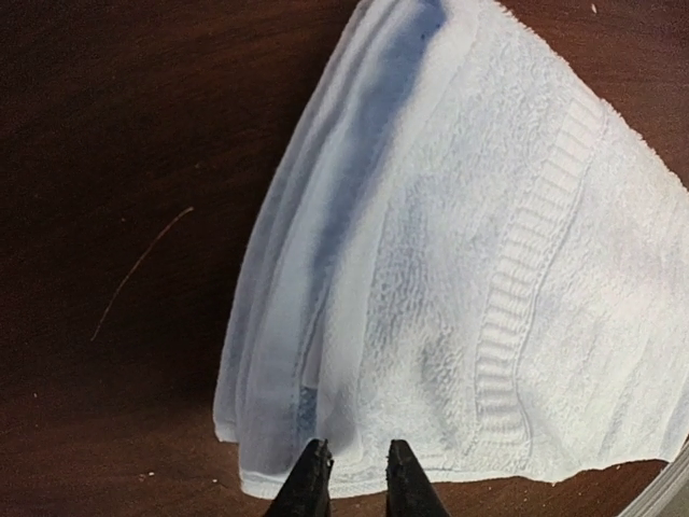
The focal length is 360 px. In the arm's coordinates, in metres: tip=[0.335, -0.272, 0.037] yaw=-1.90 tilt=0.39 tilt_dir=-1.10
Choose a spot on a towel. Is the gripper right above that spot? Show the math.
Towel: at (463, 288)
Where the gripper would land: (345, 432)
Gap right in the image ≈ 0.040 m
Gap up in the image ≈ 0.043 m
Image right, in the arm's axes = (cos(yaw), sin(yaw)) = (cos(-1.90), sin(-1.90)) = (-0.323, -0.946)
Image up, in the arm's axes = (-sin(yaw), cos(yaw)) = (0.946, -0.323)
Move = gap right · image right + gap up · image up = 0.040 · (-0.323, -0.946) + 0.043 · (0.946, -0.323) = (0.028, -0.052) m
Target = tip + move = (0.335, -0.272) + (0.028, -0.052) = (0.363, -0.324) m
Length of the move = √(0.028² + (-0.052)²) = 0.059 m
Lined up (within 0.02 m)? 0.059 ≥ 0.02, so no
